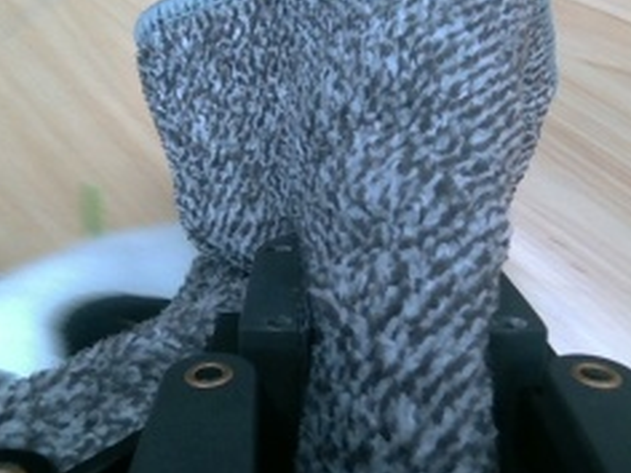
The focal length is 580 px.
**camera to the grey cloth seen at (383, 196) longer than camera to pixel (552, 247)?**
no

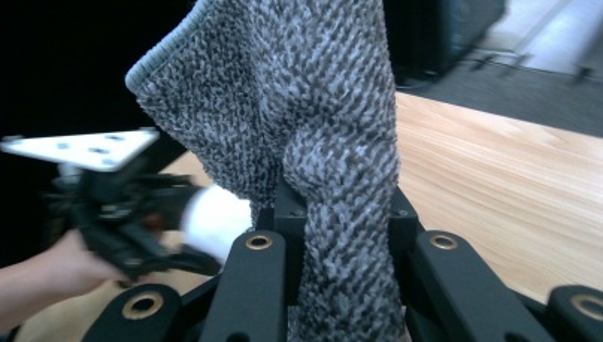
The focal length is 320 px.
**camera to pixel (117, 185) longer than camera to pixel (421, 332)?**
yes

